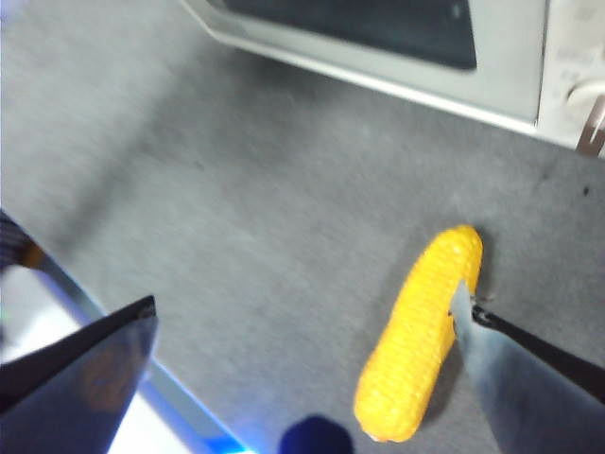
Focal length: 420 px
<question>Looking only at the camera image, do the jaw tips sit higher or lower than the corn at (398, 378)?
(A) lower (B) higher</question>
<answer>(B)</answer>
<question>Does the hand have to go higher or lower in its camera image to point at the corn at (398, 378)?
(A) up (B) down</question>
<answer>(B)</answer>
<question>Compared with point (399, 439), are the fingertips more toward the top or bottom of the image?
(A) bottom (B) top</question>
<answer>(B)</answer>
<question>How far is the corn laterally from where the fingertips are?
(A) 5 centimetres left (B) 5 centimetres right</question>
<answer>(B)</answer>
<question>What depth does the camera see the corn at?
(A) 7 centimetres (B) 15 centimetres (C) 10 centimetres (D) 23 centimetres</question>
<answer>(D)</answer>
